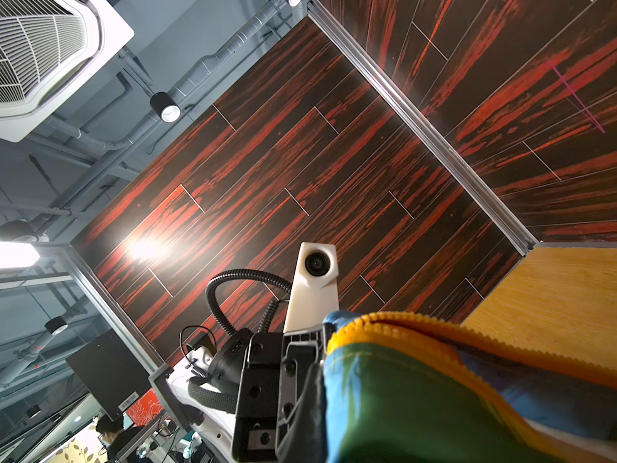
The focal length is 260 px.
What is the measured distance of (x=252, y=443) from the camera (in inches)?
6.41

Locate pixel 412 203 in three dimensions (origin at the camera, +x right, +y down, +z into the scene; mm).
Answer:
(323, -82, 773)

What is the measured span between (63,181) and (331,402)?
320.8 centimetres

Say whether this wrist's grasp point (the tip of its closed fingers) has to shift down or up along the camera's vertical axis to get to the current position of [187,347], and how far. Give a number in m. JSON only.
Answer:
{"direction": "down", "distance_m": 0.127}

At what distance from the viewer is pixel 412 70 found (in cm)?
64.8

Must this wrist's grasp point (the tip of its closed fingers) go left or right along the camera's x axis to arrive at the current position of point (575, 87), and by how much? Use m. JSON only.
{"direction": "right", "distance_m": 0.412}

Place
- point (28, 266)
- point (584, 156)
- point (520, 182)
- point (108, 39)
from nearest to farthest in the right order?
point (584, 156)
point (520, 182)
point (28, 266)
point (108, 39)

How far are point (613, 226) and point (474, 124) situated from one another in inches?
13.32

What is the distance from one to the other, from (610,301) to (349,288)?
53.6cm

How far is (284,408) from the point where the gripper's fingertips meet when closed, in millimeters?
87

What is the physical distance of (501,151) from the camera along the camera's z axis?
58.7 centimetres

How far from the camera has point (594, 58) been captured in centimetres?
33.2

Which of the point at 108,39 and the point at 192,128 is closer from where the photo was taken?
the point at 192,128

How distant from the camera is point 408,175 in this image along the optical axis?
0.777 metres

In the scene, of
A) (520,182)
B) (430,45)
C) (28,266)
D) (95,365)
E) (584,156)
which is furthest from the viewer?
(95,365)

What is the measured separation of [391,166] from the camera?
781 mm

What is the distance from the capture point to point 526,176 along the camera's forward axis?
0.579m

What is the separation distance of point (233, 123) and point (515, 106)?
0.725m

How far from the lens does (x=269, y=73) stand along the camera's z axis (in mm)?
817

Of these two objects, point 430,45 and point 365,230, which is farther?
point 365,230

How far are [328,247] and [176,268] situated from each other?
0.719 meters

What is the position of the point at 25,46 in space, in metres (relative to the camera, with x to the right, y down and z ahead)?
(-1.332, -0.816, 1.301)

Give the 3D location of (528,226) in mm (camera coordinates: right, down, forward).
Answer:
(626, -14, 693)

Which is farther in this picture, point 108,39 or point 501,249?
point 108,39

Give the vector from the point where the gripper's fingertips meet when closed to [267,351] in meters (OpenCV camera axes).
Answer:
(-0.033, 0.030, 0.091)

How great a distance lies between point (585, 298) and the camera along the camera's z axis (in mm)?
446

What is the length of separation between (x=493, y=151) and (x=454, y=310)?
1.425ft
